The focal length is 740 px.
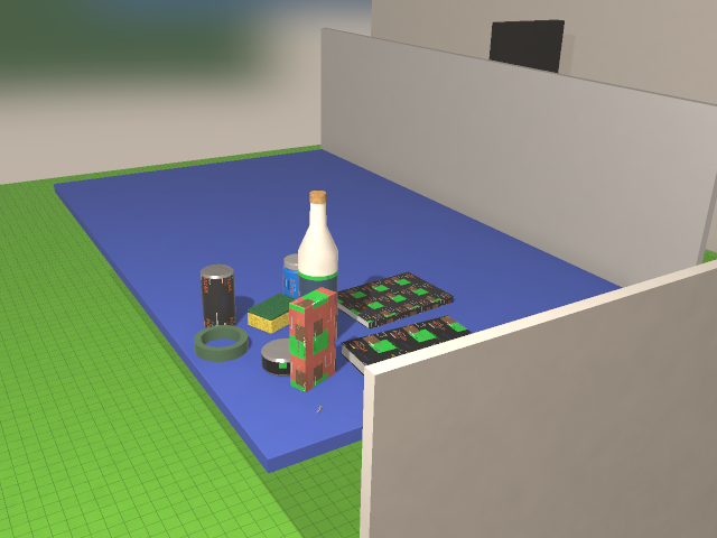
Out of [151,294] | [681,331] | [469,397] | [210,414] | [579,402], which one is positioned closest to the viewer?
[469,397]

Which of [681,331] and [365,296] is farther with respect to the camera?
[365,296]

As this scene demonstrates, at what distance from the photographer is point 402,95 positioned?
2.319 meters

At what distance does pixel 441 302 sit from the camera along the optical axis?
1.605 m

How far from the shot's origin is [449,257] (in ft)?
6.123

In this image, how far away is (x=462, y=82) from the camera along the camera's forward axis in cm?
206.4

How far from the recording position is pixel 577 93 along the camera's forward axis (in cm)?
172.2

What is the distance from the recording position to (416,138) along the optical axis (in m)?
2.301

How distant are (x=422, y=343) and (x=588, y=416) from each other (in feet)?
1.486

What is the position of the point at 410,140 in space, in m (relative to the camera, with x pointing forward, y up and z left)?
(2.329, 0.406, -0.165)

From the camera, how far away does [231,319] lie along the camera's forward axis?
148.4 centimetres

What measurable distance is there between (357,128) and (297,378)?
4.832 feet

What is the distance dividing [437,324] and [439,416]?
650 mm

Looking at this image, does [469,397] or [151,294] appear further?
[151,294]

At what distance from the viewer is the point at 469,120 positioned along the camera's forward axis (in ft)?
6.781

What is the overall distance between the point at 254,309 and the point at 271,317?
50 mm

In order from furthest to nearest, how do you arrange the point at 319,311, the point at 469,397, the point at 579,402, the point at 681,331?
the point at 319,311 > the point at 681,331 > the point at 579,402 > the point at 469,397

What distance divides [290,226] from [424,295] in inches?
22.25

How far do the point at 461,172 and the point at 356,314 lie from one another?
782mm

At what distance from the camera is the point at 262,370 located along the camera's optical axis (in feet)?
4.427

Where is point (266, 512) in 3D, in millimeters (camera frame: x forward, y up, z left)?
(2245, -743, 282)

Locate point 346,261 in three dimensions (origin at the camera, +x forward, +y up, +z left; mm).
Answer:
(1825, 18, 29)

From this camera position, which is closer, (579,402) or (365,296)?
(579,402)
